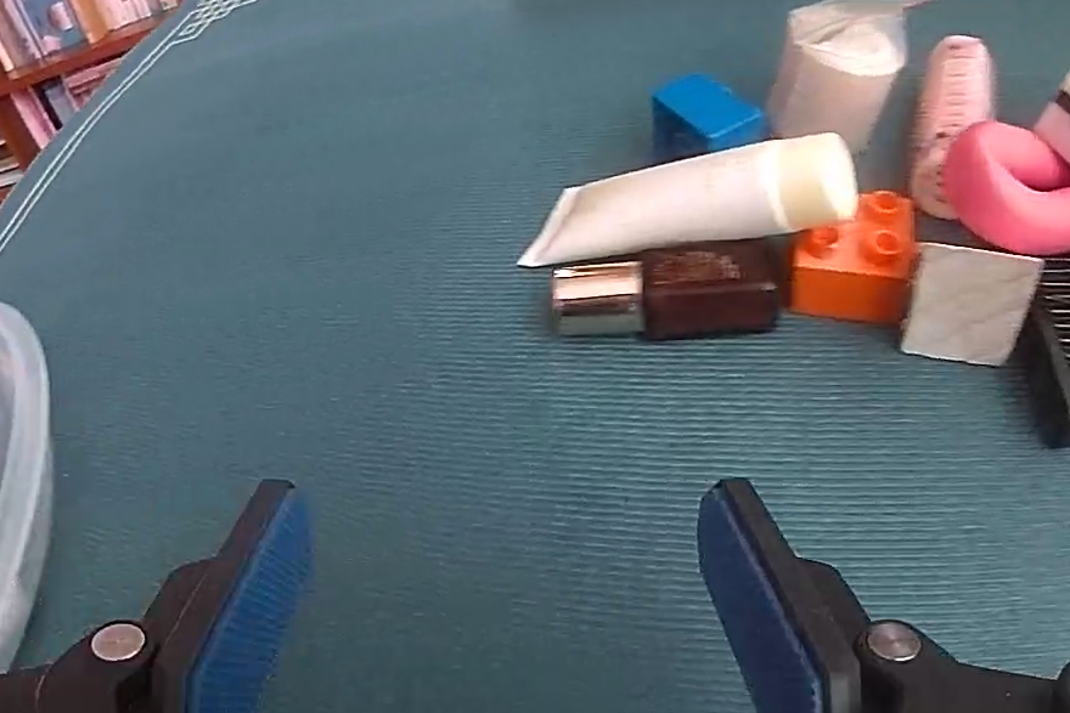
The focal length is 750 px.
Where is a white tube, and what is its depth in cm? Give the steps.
Position in the image: (694, 208)
Opposite edges: (678, 160), (690, 244)
Span in pixels = √((690 − 678)² + (244 − 160)²) = 85 px
Actual span ≈ 2.3 cm
Depth = focal length × actual span ÷ span in pixels = 750 × 2.3 ÷ 85 = 20.3 cm
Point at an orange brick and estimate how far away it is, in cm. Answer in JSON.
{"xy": [859, 262], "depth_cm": 17.5}
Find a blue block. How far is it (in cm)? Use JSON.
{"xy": [707, 117], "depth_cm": 20.9}
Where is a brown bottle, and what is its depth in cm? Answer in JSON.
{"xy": [682, 293], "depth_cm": 18.4}
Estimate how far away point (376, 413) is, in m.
0.20
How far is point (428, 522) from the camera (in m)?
0.18
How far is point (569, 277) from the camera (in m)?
0.20
